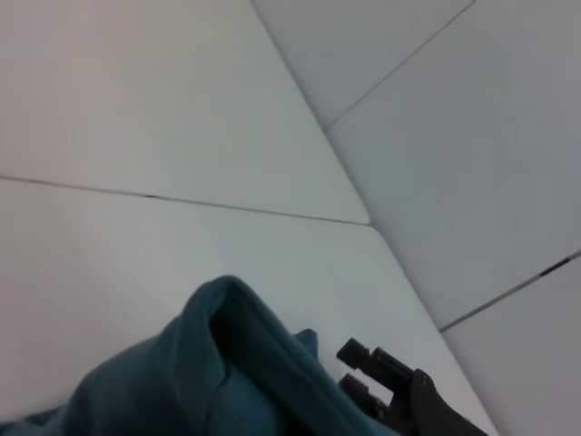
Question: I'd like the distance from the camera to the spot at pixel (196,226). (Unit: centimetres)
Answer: 53.3 cm

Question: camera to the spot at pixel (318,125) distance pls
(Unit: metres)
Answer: 0.980 m

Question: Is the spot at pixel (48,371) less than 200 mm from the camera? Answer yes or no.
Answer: No

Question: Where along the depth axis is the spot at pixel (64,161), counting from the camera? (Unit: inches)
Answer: 17.8 in

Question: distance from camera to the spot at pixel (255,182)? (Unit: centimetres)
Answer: 67.8 cm

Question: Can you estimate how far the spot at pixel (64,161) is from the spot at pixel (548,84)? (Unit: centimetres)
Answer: 65.2 cm

